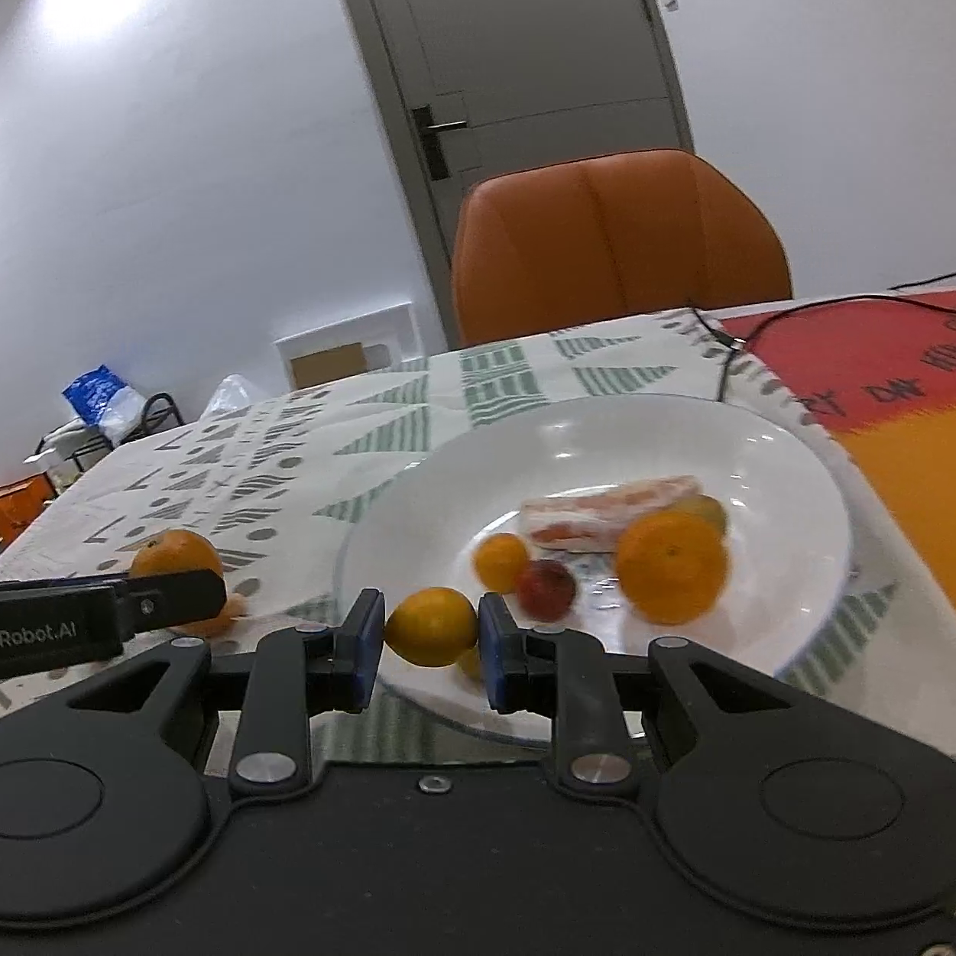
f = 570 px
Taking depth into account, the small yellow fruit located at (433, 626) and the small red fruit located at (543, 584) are 0.096m apart.
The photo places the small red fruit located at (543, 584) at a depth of 0.209m.
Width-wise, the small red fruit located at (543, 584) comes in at 0.023m.
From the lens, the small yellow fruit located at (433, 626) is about 0.123m away.
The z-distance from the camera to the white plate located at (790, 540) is 0.187m.
